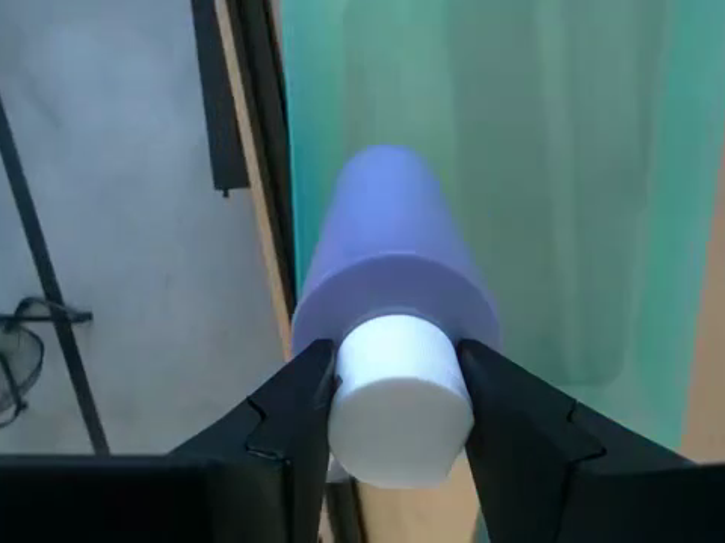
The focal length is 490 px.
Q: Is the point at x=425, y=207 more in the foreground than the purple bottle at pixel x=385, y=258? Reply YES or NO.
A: NO
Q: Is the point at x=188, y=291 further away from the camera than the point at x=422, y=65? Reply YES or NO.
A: YES
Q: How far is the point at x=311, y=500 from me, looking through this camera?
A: 77 millimeters
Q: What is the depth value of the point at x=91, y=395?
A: 1540 millimeters
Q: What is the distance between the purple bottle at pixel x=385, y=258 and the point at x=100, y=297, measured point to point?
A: 1555 millimeters
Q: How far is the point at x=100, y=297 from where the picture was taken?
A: 1438 millimeters
